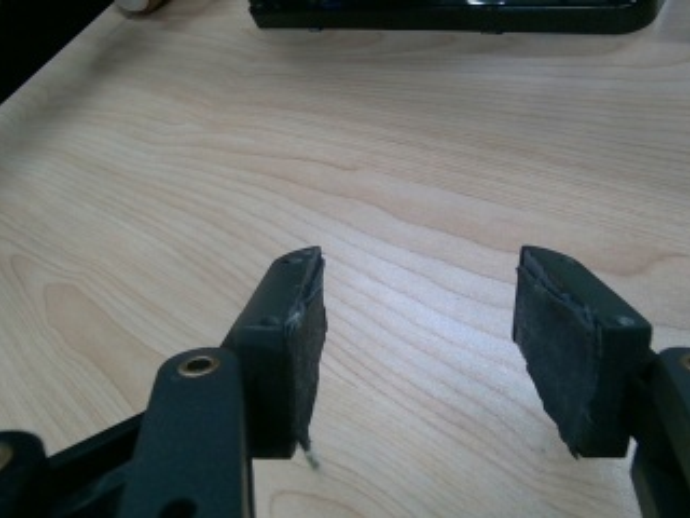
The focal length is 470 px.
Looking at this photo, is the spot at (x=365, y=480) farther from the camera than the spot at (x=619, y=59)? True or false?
False
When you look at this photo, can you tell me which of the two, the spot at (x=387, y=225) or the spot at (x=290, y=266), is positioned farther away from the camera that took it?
The spot at (x=387, y=225)
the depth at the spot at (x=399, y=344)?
16.4cm
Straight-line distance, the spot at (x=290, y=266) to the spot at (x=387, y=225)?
10.7cm
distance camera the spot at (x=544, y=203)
16.9cm
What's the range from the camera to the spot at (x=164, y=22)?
44.3cm
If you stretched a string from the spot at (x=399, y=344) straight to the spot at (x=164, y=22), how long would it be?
41.6cm
